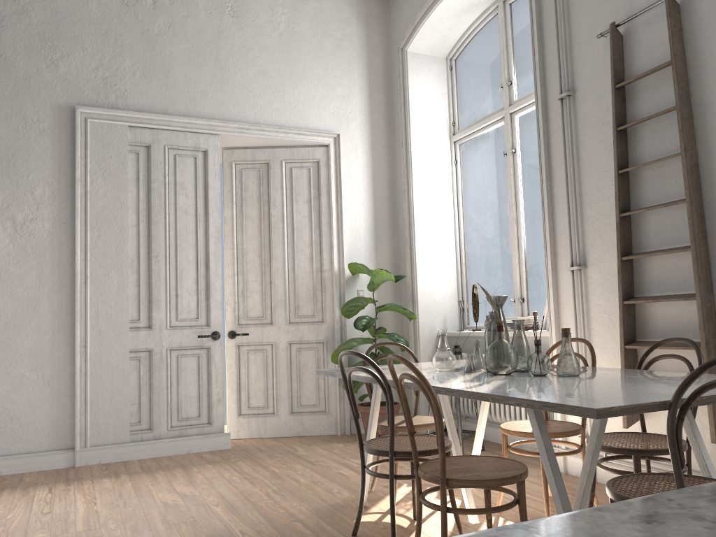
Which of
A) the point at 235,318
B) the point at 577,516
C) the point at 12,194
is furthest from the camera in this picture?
the point at 235,318

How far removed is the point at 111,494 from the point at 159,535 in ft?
3.34

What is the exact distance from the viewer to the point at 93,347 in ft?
16.6

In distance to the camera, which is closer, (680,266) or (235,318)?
(680,266)

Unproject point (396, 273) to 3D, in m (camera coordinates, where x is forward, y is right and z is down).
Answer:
(6.30, 0.39, 0.00)

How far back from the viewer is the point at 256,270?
19.8ft

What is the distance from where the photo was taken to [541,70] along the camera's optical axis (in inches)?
172

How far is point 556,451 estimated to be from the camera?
13.9 ft

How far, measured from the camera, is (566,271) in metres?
4.17

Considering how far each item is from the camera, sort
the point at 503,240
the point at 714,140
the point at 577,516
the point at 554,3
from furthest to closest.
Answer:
the point at 503,240
the point at 554,3
the point at 714,140
the point at 577,516

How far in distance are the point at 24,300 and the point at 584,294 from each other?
4.19 metres

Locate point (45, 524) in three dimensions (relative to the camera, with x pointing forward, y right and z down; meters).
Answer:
(3.43, -1.72, 1.39)

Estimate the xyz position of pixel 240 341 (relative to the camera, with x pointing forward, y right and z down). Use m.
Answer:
(5.94, -1.13, 0.65)

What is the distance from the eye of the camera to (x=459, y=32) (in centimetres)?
605

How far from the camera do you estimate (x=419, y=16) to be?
19.3 feet

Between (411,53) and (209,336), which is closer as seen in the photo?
(209,336)

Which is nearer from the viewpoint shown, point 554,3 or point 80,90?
point 554,3

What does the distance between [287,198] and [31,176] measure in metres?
2.22

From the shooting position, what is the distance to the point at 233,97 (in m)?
5.75

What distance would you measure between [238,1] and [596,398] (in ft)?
17.2

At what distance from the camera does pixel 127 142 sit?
532 cm

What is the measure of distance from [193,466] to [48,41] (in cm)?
365

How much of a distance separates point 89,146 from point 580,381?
4.39 metres
